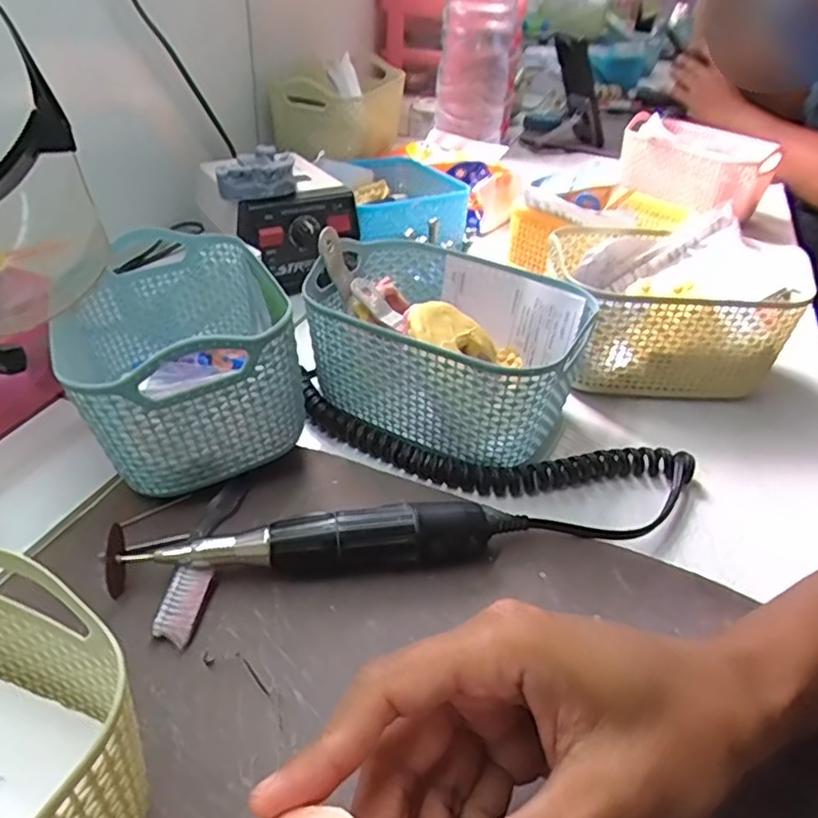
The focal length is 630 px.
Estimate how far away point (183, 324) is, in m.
0.328
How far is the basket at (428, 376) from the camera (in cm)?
40.8
